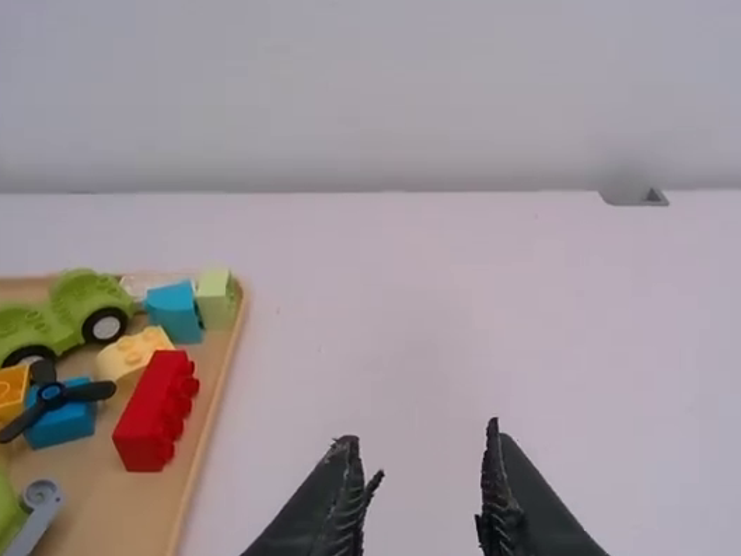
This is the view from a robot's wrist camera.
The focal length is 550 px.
Please state the horizontal and vertical adjustment that aligns the gripper's axis with the tray at (111, 545). Report lengths in centimeters. A rough figure will do.
left 15, down 17
the yellow block at (122, 359) less than 66 cm from the end effector fingertips
Write 1 for yes and 0 for no.
1
What is the forward (approach-axis) distance from the jaw tips to the tray at (111, 545) in centimeters? A rough figure will do. Number only.
11
